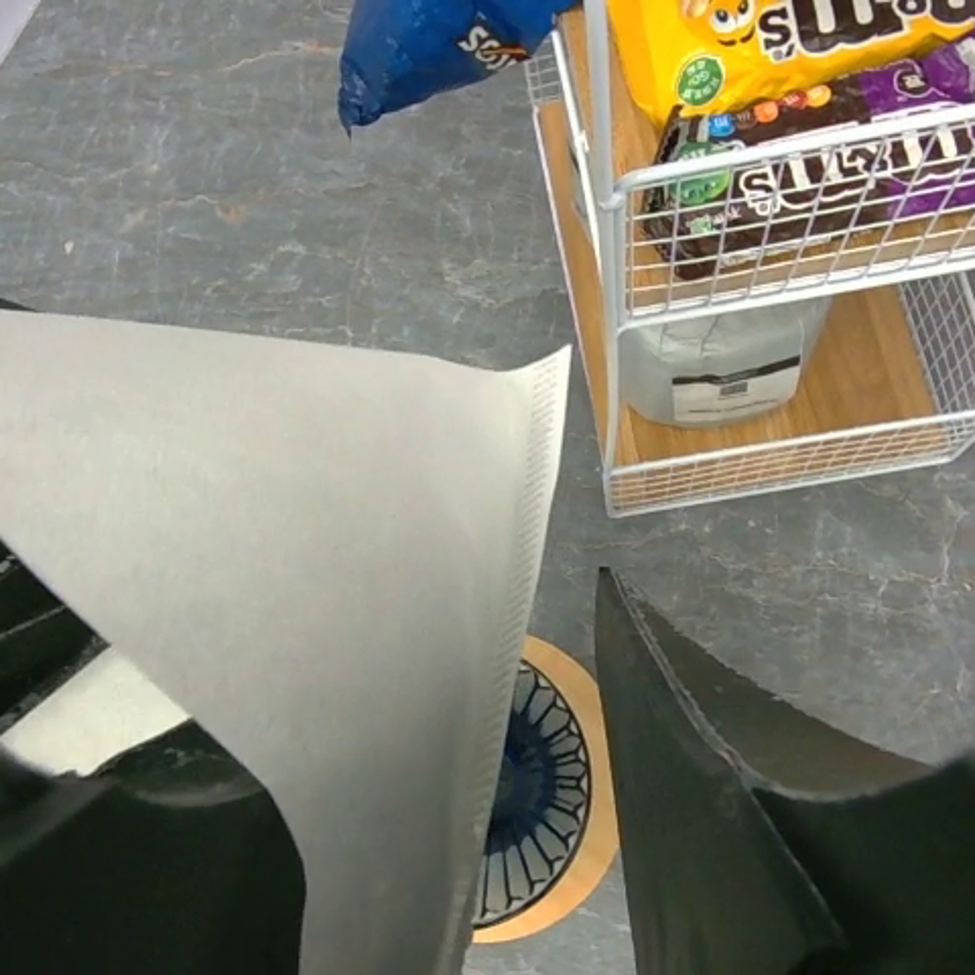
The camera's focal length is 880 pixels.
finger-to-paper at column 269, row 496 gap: 6.4 cm
